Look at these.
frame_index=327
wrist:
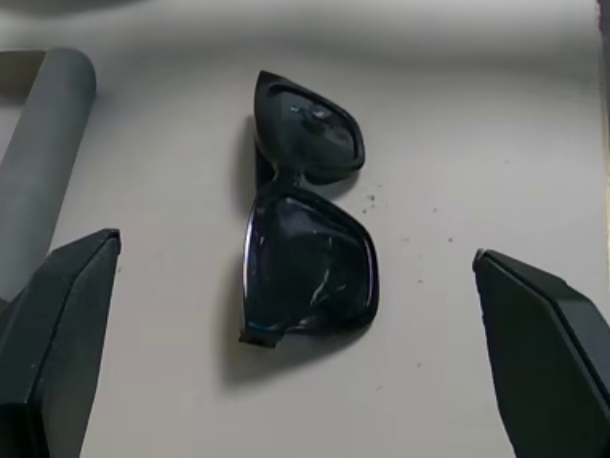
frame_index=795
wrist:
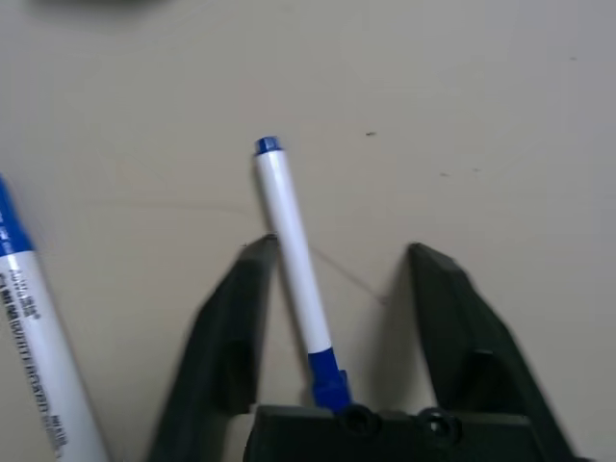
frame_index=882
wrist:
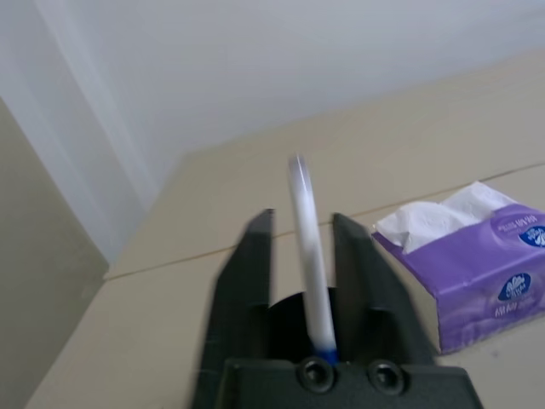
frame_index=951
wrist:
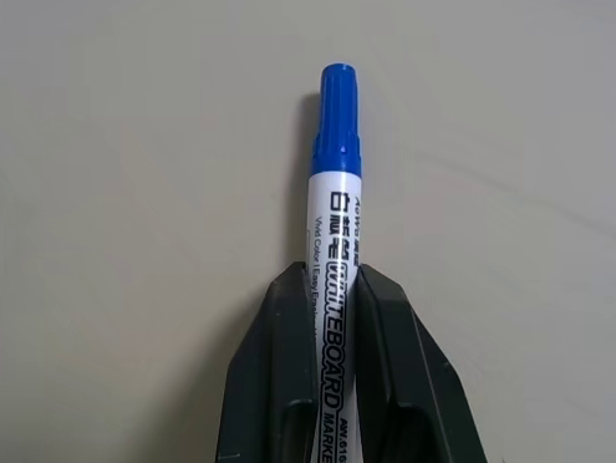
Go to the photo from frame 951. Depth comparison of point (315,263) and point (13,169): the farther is point (13,169).
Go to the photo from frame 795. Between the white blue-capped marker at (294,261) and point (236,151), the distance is 0.044 m.
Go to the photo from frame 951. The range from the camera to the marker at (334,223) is 0.111 m.
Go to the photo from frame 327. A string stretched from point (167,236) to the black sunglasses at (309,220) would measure 0.064 m.
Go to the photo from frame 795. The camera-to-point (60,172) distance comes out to 0.140 m.
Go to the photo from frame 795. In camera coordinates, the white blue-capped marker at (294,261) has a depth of 0.126 m.
